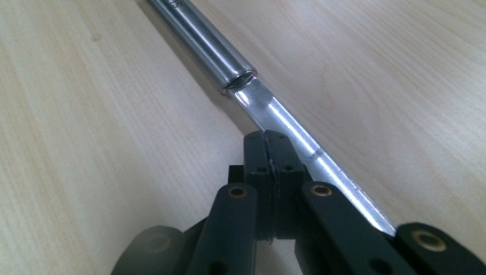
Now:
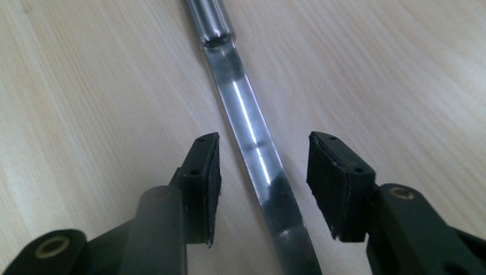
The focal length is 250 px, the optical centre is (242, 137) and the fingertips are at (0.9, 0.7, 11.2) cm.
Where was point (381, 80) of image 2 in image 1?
[454, 92]
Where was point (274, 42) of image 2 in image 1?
[344, 62]
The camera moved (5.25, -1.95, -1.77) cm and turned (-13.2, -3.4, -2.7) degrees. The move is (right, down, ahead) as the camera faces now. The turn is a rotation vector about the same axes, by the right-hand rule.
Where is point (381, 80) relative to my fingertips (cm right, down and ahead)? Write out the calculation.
Match in image 1: (454, 92)
Lens distortion: small
Without the rotation = (454, 92) rotated by (13.2, 3.4, 2.7) degrees = (501, 36)
Shift in x = 501 - 381 = 120 px
Pixels from centre = 501 - 242 = 259 px
Depth = (focal length * move right - pixels from centre * move ahead) / shift = (250 * 5.25 - 259 * (-1.77)) / 120 = (1312.5 - (-458.43)) / 120 = 1770.93 / 120 = 14.8 cm
Right of the camera = (x - centre x) * depth / focal length = (381 - 242) * 14.8 / 250 = 8.2 cm
Down from the camera = (y - centre y) * depth / focal length = (80 - 137) * 14.8 / 250 = -3.4 cm
Offset = (right, down, depth) - fingertips = (8.2, -3.4, 14.8) - (0.9, 0.7, 11.2) = (7.3, -4.1, 3.6) cm
Would the fingertips close on that exact spot? no
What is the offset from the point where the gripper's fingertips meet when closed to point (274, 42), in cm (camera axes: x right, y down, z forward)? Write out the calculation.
Match in image 1: (344, 62)
Lens distortion: small
Without the rotation = (344, 62) rotated by (13.2, 3.4, 2.7) degrees = (379, -4)
Shift in x = 379 - 274 = 105 px
Pixels from centre = 379 - 242 = 137 px
Depth = (focal length * move right - pixels from centre * move ahead) / shift = (250 * 5.25 - 137 * (-1.77)) / 105 = (1312.5 - (-242.49)) / 105 = 1554.99 / 105 = 14.8 cm
Right of the camera = (x - centre x) * depth / focal length = (274 - 242) * 14.8 / 250 = 1.9 cm
Down from the camera = (y - centre y) * depth / focal length = (42 - 137) * 14.8 / 250 = -5.6 cm
Offset = (right, down, depth) - fingertips = (1.9, -5.6, 14.8) - (0.9, 0.7, 11.2) = (1.0, -6.3, 3.6) cm
Would the fingertips close on that exact spot? no
